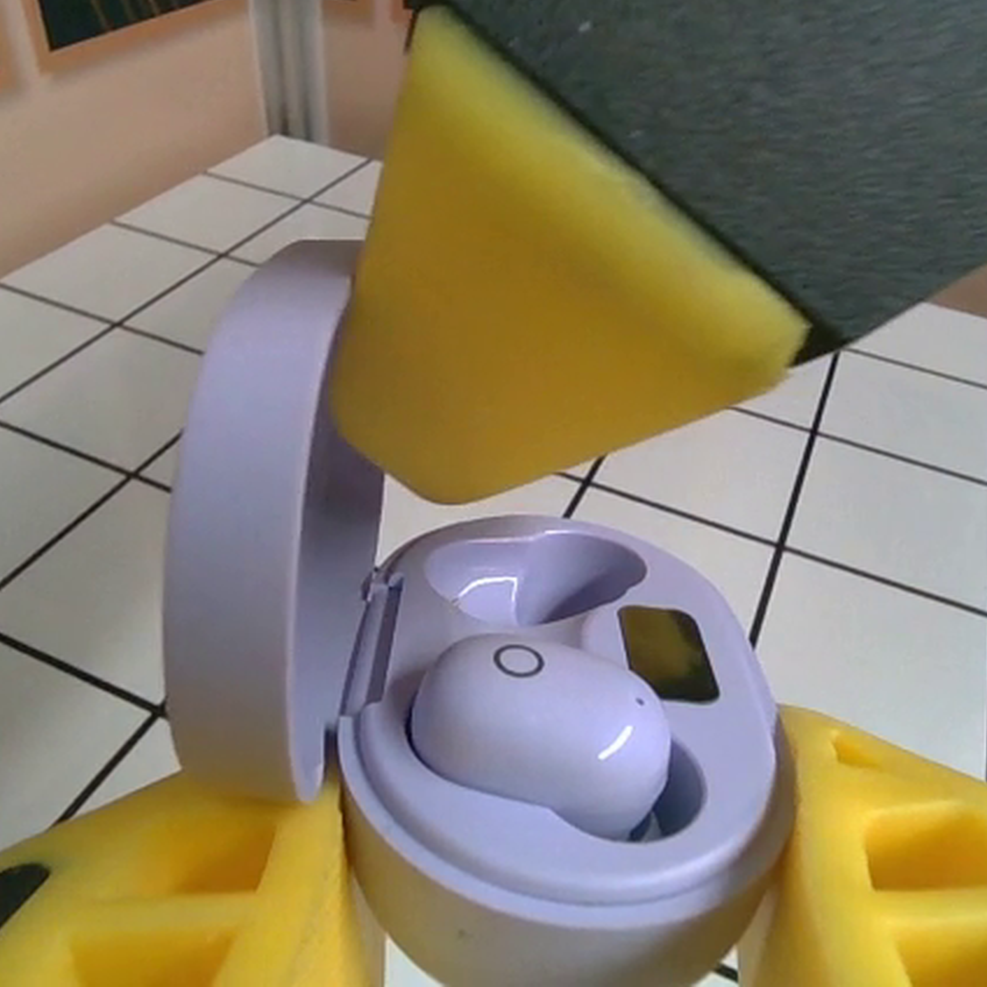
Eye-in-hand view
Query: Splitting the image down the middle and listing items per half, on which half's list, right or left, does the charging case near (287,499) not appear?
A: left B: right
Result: B: right
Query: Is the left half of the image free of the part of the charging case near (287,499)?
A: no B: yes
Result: A: no
